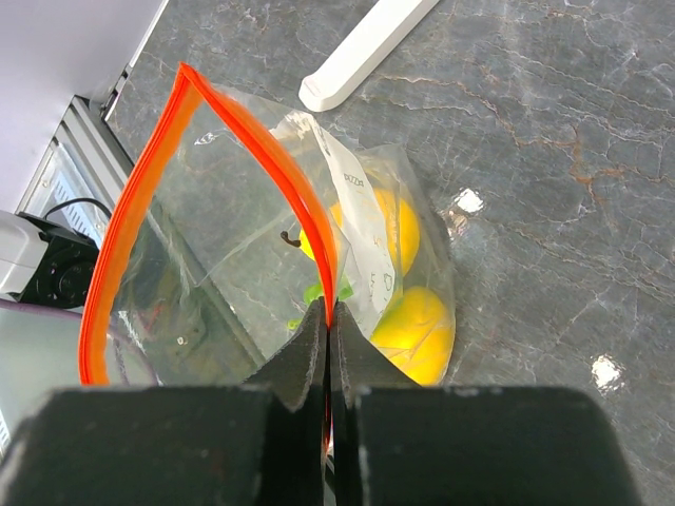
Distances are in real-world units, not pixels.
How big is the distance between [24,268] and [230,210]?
0.182 meters

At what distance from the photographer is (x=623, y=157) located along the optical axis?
262mm

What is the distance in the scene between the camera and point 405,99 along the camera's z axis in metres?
0.336

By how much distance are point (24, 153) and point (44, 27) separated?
189 millimetres

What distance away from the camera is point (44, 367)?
604mm

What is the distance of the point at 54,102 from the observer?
57.3 centimetres

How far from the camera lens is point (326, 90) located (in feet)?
1.143

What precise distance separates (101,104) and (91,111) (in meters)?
0.018

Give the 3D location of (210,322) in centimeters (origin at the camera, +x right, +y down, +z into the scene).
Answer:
(-13.1, 7.1, 42.9)

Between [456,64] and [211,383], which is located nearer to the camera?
[456,64]

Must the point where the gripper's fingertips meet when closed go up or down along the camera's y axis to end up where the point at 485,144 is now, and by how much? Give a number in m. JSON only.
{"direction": "up", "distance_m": 0.102}

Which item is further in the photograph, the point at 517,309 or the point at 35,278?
the point at 35,278

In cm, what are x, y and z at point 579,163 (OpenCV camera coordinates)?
(16.4, -6.1, 27.4)

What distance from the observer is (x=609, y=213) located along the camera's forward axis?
26.5cm

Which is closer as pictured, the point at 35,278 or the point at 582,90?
the point at 582,90

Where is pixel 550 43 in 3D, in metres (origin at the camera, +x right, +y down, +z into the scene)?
(0.150, -0.147, 0.284)

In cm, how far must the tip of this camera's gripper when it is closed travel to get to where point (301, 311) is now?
23.7

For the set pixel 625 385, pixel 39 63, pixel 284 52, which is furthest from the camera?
pixel 39 63

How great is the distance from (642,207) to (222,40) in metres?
0.417

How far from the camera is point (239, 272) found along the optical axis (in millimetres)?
419

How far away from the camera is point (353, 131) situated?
359 mm

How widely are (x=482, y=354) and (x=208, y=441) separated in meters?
0.301

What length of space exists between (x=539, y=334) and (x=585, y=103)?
0.159 meters

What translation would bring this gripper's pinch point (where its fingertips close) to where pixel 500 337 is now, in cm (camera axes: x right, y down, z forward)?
(12.1, 4.0, 14.7)

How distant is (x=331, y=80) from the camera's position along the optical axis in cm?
34.8

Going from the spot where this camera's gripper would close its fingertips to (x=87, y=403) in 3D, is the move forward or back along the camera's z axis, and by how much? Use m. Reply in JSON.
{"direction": "back", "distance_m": 0.115}

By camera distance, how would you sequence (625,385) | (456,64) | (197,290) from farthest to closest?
1. (197,290)
2. (456,64)
3. (625,385)
